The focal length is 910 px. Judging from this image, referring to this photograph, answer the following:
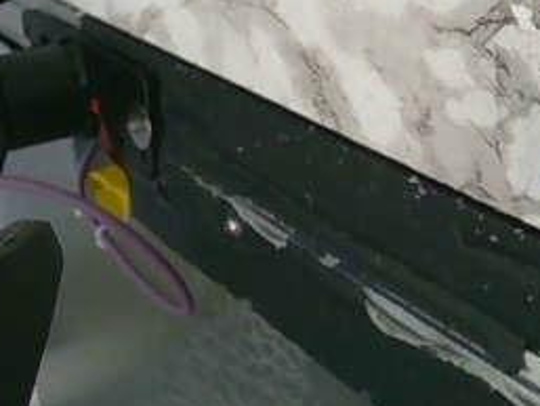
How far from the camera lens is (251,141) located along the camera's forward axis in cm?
46.8

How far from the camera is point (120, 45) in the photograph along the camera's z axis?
0.565 meters

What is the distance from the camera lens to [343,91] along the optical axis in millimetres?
390

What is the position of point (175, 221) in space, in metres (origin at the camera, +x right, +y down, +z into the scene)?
(-0.055, 0.010, 0.561)

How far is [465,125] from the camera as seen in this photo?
33.1 centimetres

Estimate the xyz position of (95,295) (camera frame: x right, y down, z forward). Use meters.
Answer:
(-0.133, 0.070, 0.734)

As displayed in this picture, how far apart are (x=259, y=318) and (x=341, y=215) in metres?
0.112

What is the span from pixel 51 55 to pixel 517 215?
36.4 centimetres

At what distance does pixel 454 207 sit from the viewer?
35.0cm

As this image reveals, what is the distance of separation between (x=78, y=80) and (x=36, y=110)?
0.107 feet

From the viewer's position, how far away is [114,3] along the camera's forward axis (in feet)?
1.836

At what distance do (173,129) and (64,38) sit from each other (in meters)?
0.133

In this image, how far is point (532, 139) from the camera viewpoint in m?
0.305

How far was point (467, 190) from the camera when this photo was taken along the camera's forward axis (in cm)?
34.0

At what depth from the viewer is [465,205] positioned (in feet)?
1.134

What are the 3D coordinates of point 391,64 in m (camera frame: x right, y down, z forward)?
(0.049, -0.055, 0.357)
